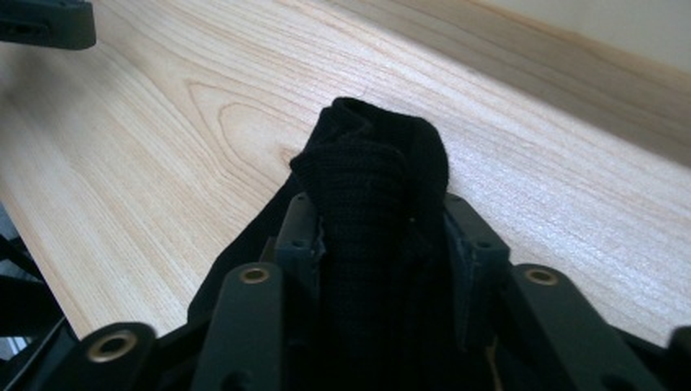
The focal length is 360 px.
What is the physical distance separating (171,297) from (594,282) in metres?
0.152

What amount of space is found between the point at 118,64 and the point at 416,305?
215mm

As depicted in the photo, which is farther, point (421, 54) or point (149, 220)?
point (149, 220)

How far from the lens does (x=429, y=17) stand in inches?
5.26

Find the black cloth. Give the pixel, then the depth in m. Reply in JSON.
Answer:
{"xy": [370, 173], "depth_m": 0.082}

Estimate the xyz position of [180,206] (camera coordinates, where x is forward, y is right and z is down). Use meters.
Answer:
(0.159, -0.074, 0.005)

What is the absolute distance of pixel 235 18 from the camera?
0.569 ft

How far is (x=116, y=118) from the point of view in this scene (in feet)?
0.625

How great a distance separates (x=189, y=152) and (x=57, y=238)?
0.093 meters

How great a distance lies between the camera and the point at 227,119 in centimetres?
16.0

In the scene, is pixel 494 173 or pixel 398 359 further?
pixel 494 173

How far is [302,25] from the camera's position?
0.156 m

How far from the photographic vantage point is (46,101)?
0.220m

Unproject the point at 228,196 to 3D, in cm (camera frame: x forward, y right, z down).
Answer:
(15.0, -4.9, 0.0)

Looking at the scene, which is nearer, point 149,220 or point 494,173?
point 494,173

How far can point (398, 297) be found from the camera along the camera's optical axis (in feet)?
0.266

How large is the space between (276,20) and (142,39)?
90mm

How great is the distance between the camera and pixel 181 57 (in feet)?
0.597
